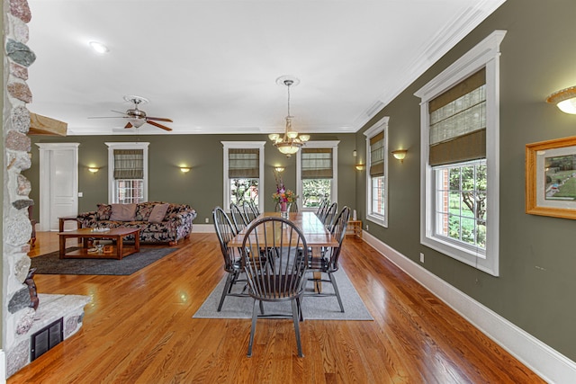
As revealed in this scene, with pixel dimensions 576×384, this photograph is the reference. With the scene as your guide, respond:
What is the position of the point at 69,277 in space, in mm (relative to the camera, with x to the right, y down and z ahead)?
(-3078, 1206, 3617)

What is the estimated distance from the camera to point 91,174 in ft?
23.7

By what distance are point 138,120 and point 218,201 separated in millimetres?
3106

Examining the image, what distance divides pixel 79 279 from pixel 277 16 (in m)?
4.16

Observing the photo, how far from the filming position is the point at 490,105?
2146mm

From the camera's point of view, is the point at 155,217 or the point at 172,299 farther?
the point at 155,217

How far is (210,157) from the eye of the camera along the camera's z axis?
23.4ft

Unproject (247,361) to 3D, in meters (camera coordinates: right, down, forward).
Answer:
(-0.29, 1.23, 1.86)

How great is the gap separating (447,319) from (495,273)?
653mm

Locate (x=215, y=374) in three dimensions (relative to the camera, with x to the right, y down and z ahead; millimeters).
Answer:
(-490, 1237, 1736)

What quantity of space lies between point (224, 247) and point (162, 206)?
4466 mm

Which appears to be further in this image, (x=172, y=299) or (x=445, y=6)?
(x=172, y=299)

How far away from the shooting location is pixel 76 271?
3867 millimetres

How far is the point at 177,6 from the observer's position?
7.78ft

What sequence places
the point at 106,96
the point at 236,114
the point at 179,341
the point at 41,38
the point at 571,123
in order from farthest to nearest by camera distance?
the point at 236,114, the point at 106,96, the point at 41,38, the point at 179,341, the point at 571,123

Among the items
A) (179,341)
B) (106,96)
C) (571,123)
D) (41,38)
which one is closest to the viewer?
(571,123)

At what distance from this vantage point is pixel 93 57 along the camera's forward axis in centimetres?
328

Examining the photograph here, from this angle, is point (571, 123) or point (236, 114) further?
point (236, 114)

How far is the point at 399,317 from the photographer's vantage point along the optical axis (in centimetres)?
249

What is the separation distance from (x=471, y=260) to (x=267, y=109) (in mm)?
4391

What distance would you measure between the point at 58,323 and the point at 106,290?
118cm

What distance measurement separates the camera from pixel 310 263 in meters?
2.76

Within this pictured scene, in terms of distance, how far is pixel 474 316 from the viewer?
234 cm
